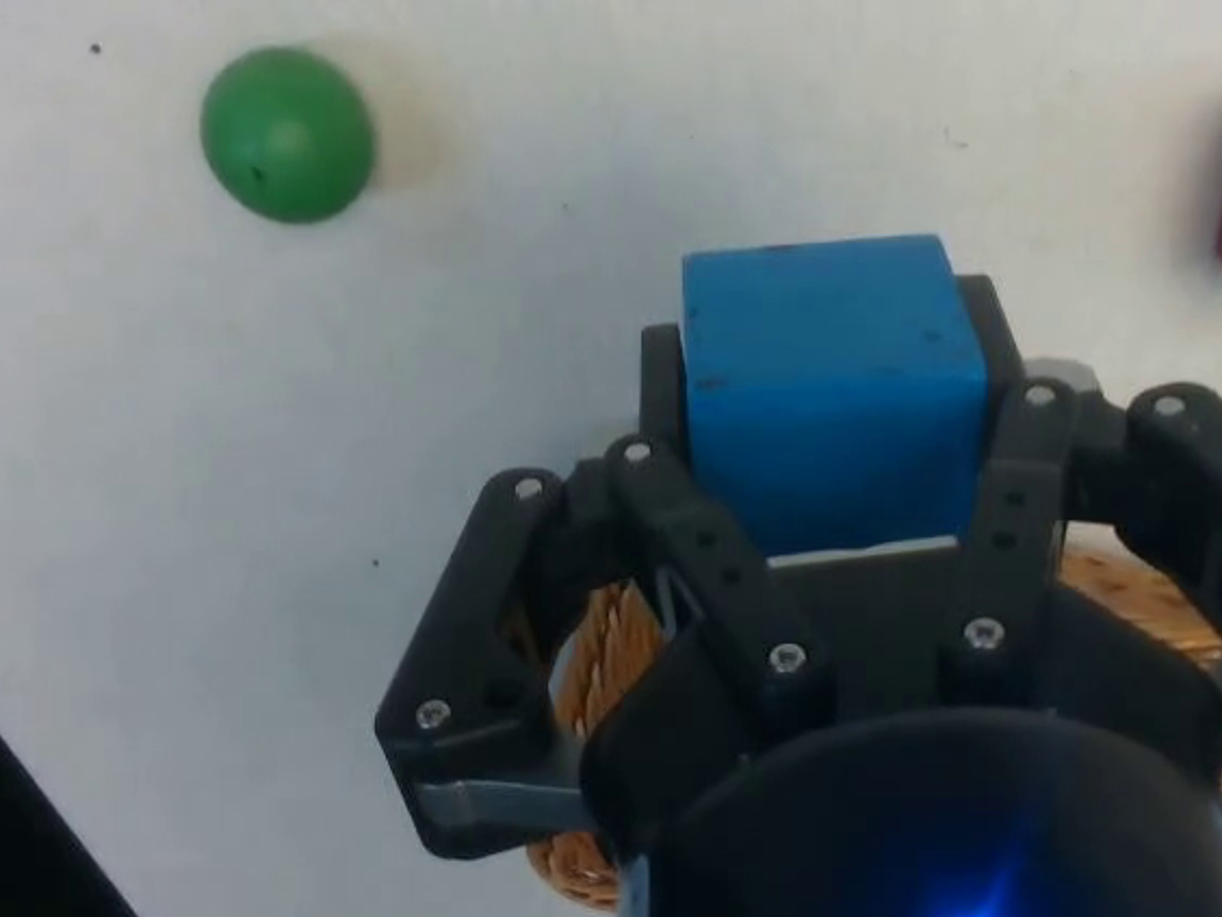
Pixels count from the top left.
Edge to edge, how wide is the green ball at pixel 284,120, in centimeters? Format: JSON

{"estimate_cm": 4.2}

